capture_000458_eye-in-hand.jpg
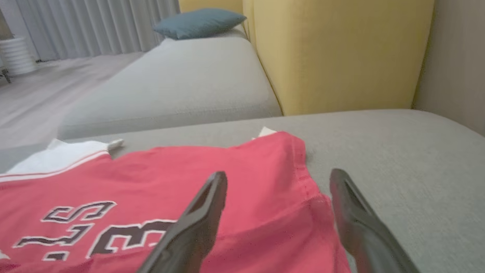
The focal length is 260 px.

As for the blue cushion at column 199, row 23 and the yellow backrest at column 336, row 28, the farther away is the blue cushion.
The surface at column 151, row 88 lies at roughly 73.3 centimetres from the camera.
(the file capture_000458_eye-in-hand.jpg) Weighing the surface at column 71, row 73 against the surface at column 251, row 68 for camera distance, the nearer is the surface at column 251, row 68.
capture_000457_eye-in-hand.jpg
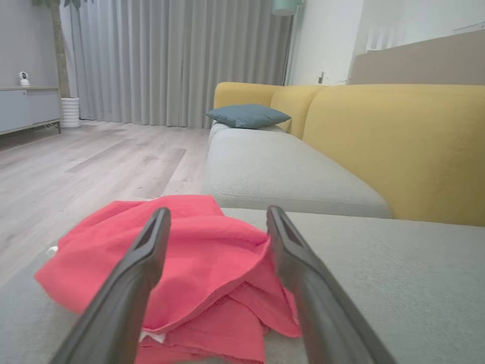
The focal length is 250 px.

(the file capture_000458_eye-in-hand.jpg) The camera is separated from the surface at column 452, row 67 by 48.1 centimetres.
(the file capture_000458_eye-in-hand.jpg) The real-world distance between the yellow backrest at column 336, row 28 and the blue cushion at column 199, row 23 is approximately 131.3 centimetres.
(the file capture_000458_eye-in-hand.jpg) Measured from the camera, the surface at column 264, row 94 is 69.6 centimetres away.
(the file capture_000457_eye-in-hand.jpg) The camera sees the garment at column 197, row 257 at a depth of 24.5 centimetres.
